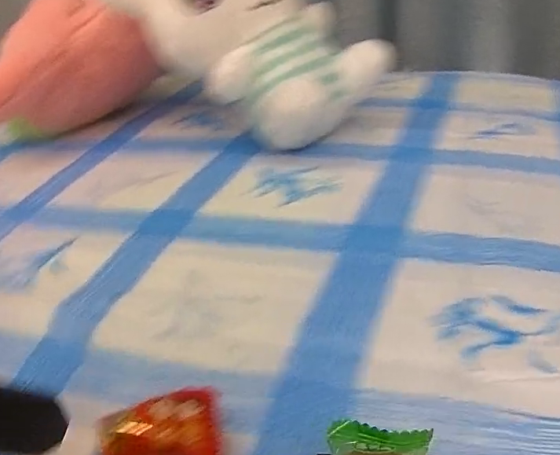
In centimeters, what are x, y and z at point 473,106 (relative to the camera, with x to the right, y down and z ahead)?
(15.4, -10.3, 45.8)

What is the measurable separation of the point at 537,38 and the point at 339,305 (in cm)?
44.5

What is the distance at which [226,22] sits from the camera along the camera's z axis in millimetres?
363

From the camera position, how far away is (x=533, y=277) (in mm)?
246

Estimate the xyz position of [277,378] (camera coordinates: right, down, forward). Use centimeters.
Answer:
(-0.1, 5.5, 21.2)

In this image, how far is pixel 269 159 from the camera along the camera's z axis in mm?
386

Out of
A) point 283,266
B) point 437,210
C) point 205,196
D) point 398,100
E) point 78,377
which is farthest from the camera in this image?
point 398,100

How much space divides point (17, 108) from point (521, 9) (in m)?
0.461

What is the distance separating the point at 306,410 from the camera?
0.197 metres

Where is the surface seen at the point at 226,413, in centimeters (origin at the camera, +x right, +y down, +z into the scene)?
(-2.0, 6.5, 20.0)

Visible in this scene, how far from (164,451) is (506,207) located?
220 millimetres

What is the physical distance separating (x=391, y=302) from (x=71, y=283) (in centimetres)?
16.1

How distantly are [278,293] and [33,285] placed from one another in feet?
0.442

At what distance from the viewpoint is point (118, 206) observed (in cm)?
35.7

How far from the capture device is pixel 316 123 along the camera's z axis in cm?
36.7

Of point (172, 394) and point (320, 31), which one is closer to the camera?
point (172, 394)

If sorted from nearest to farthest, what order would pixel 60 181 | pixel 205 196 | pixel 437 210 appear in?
1. pixel 437 210
2. pixel 205 196
3. pixel 60 181

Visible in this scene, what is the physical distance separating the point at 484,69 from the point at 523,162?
0.760 feet

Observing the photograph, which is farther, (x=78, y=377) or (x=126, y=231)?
(x=126, y=231)

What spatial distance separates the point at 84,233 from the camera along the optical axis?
0.333m

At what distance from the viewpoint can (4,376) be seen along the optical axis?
0.765 feet

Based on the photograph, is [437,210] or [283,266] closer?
[283,266]

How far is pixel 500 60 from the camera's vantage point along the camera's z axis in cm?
53.8
